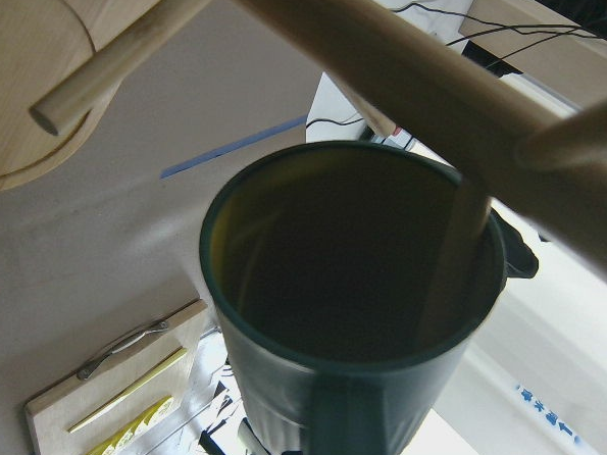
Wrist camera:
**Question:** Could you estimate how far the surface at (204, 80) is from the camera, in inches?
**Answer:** 14.5in

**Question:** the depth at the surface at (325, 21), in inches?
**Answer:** 6.1in

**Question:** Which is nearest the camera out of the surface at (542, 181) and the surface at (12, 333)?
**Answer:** the surface at (542, 181)

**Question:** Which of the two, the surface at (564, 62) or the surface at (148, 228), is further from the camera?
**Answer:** the surface at (564, 62)

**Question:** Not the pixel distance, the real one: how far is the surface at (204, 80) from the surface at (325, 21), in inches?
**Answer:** 9.3in

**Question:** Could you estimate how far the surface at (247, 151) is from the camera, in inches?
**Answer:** 19.0in

